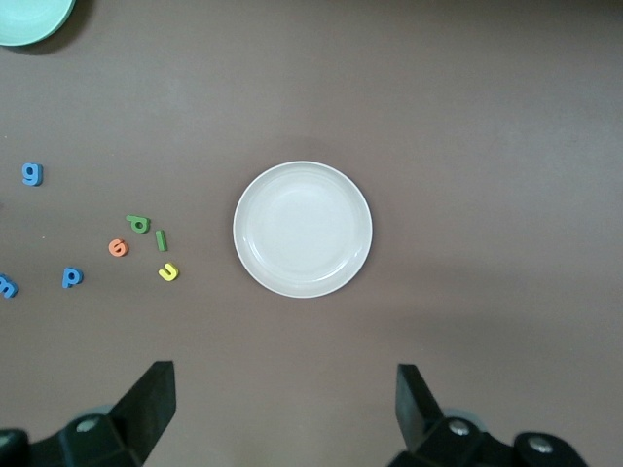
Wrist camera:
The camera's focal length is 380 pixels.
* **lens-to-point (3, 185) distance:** 56.7 centimeters
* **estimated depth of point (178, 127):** 54.4 centimeters
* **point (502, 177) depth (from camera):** 53.9 centimeters
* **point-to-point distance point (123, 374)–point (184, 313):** 15.3 centimeters
